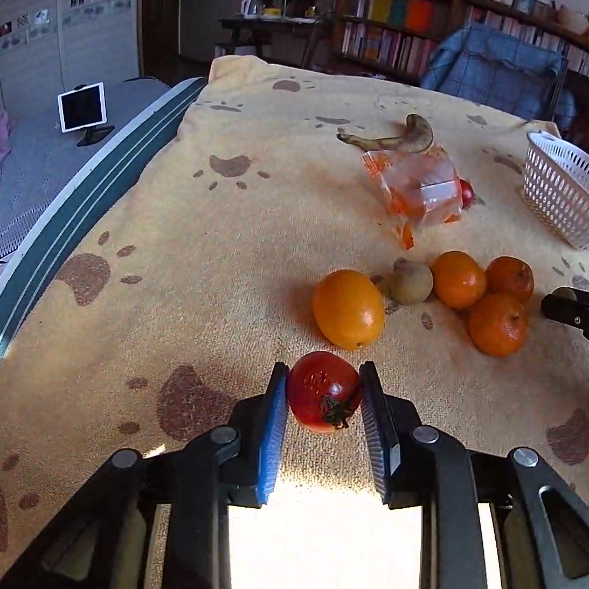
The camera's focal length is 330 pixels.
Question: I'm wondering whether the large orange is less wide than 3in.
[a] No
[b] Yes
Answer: b

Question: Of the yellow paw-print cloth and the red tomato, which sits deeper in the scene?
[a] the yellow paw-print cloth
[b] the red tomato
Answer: a

